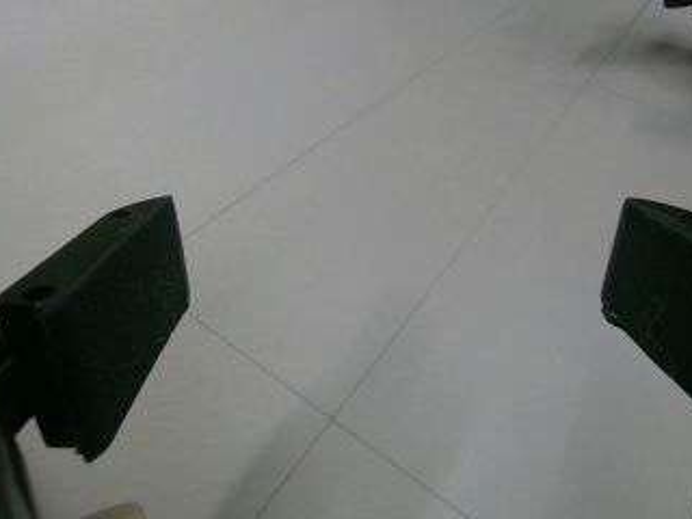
Question: Along the viewing direction, how far away is the spot at (589, 189)? Roughly is fine.
Answer: ~24 cm

Question: Estimate how far the spot at (589, 189) lies from the spot at (9, 308) in the physical scene. Roughly is fine.
Answer: ~25 cm

Question: So how far away from us is the spot at (299, 422) in this picture? Roughly is fine.
Answer: ~14 cm

